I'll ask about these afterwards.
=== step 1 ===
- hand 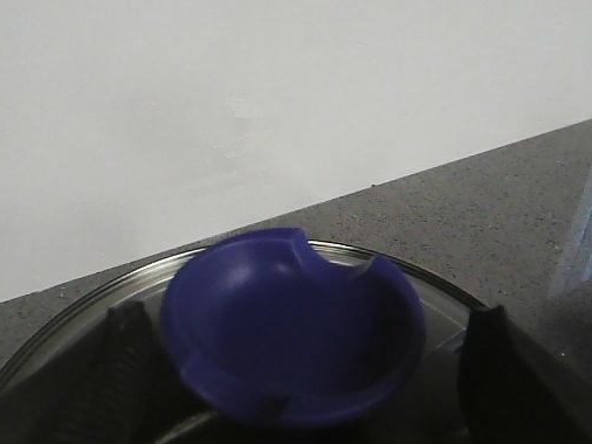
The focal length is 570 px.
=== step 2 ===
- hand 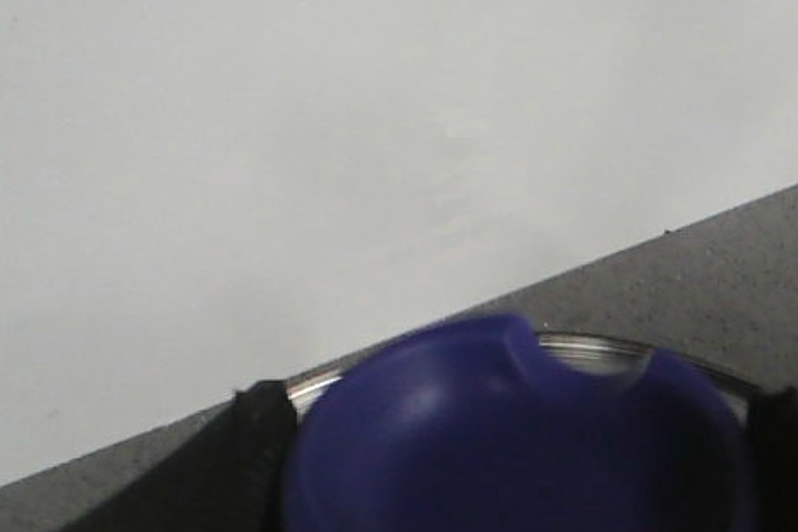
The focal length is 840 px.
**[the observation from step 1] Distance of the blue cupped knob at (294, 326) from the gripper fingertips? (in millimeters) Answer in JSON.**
{"answer_mm": 23}

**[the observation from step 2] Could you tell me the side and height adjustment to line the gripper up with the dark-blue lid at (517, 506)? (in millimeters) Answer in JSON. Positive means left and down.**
{"left_mm": 1, "down_mm": 5}

